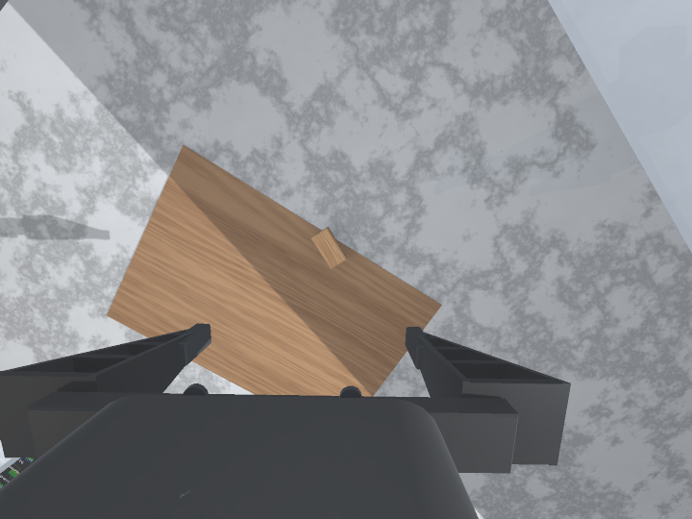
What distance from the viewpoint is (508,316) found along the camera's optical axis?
321 millimetres

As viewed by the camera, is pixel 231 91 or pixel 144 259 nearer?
pixel 231 91

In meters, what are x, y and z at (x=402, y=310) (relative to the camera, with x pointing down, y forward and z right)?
(0.064, 0.320, 0.070)

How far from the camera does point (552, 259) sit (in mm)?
305

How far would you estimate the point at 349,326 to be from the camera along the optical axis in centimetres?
32.6

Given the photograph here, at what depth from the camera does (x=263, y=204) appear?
11.63 inches

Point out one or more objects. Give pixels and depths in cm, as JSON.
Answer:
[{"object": "block", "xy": [329, 248], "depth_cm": 28.5}]

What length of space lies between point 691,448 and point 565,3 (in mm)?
684

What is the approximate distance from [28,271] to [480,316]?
1.861 ft

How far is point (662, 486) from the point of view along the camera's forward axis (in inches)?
14.65

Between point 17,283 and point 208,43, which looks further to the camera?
point 17,283

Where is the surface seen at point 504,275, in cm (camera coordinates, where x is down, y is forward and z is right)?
(1.9, 31.0, 19.1)

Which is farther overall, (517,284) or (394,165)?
(517,284)

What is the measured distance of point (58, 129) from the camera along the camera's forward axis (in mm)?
284

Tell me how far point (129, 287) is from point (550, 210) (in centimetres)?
51.3

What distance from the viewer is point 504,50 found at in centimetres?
26.0

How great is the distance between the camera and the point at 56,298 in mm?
327

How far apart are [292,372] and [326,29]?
39.5 centimetres
